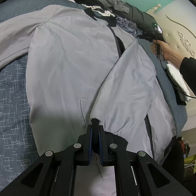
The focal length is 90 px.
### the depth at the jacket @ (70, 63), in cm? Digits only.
14.8

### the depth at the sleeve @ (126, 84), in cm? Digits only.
20.9

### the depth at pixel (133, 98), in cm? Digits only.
20.5

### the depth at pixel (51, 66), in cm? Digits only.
12.4

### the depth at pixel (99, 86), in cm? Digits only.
17.1

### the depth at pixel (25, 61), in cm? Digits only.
11.3

